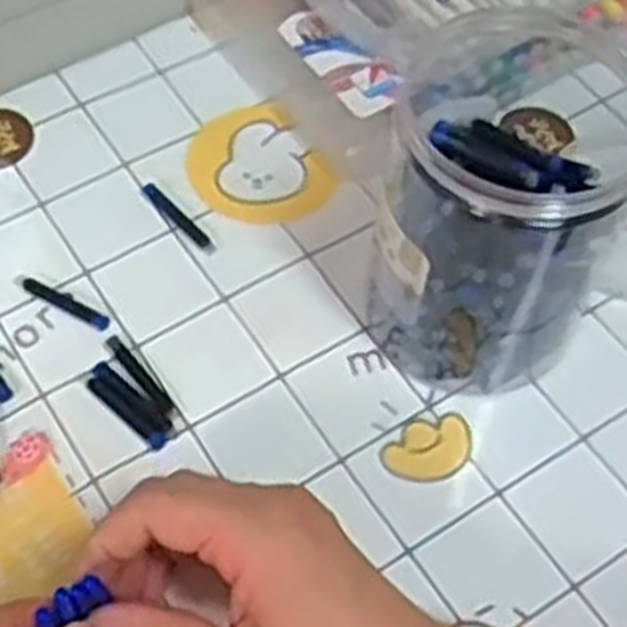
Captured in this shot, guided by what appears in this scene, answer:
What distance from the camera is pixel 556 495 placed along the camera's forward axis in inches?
20.68

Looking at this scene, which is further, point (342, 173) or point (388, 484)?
point (342, 173)

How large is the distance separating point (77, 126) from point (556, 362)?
0.908 feet

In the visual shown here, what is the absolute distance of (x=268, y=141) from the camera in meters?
0.622

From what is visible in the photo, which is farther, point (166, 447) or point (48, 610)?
point (166, 447)

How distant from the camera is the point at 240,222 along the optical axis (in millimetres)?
586

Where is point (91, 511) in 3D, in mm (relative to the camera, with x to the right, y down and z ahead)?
(-96, 85, 502)

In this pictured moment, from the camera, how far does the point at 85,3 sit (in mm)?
634

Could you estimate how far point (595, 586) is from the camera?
503 millimetres

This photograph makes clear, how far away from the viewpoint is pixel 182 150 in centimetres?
60.9

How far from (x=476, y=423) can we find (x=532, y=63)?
0.709ft

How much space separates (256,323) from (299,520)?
153 mm

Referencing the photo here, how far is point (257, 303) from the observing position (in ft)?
1.849

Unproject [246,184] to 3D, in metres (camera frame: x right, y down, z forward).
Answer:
(-0.035, -0.068, 0.605)

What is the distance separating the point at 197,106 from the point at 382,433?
0.217 m

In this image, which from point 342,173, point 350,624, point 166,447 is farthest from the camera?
point 342,173

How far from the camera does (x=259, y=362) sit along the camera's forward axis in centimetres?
54.7

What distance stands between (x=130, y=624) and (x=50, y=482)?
0.316 ft

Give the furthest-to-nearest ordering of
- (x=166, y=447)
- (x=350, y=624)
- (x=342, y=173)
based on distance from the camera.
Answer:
1. (x=342, y=173)
2. (x=166, y=447)
3. (x=350, y=624)

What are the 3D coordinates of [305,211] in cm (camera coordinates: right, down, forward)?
(-0.4, -5.3, 59.5)

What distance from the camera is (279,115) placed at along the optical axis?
0.624 meters

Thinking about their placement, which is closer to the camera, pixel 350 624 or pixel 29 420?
pixel 350 624

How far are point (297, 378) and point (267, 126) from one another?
0.155 metres
